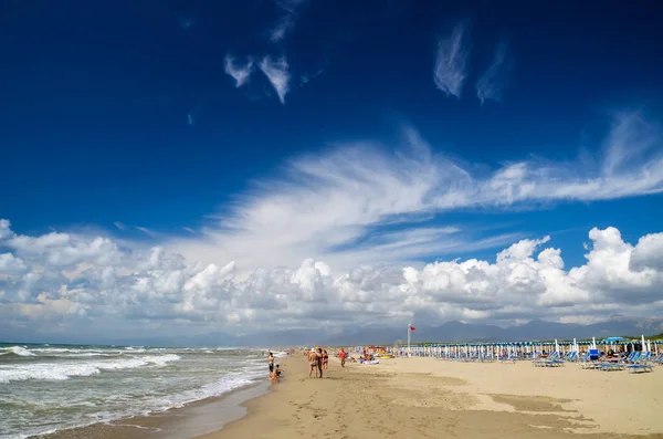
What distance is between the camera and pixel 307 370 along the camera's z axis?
34531 millimetres

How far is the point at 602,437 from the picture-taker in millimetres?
8516

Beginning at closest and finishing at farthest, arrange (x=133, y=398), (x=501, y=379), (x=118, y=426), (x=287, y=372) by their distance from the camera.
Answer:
(x=118, y=426)
(x=133, y=398)
(x=501, y=379)
(x=287, y=372)

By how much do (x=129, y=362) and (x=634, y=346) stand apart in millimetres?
53081

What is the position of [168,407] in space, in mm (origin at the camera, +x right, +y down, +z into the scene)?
(-5257, 6059, 14102)

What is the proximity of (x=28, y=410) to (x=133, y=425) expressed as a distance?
15.5ft

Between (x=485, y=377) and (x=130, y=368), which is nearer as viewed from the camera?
(x=485, y=377)

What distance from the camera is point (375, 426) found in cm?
989

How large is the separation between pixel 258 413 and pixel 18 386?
1402cm

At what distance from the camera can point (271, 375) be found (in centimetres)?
2522

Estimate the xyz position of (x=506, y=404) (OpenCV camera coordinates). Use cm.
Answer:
(528, 556, 1318)

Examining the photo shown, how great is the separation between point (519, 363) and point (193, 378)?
89.7 feet

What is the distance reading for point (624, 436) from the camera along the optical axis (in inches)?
335

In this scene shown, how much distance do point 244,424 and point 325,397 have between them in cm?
502

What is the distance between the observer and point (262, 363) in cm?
4888

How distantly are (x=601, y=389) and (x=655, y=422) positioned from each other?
7209mm

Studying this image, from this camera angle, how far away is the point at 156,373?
98.1 ft

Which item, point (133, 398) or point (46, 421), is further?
point (133, 398)

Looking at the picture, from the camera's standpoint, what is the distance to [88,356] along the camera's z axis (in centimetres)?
5578

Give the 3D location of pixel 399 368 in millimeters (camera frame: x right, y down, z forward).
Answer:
(5475, 12018, 35219)

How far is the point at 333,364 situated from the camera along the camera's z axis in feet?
150

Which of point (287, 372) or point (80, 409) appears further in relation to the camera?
point (287, 372)

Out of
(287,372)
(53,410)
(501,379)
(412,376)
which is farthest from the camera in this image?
(287,372)
